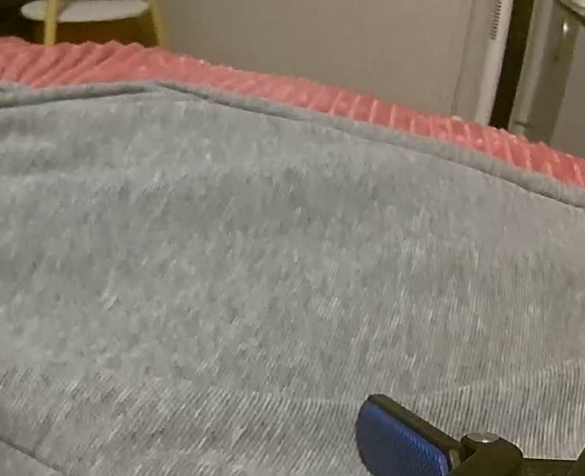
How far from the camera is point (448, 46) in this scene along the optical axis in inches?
66.68

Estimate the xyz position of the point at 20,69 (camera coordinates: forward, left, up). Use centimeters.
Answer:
(44.7, 22.3, 14.6)

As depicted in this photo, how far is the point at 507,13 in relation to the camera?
135.4 centimetres

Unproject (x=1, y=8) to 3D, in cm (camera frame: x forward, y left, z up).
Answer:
(164.2, 90.5, 76.7)

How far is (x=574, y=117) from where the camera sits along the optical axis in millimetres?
1258

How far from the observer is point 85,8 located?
1688 mm

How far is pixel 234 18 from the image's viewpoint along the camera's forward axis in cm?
185.9

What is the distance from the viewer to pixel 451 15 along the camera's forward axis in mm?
1655

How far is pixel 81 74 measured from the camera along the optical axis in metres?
0.454

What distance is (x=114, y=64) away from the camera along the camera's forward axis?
48.5cm

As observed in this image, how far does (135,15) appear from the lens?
5.864ft
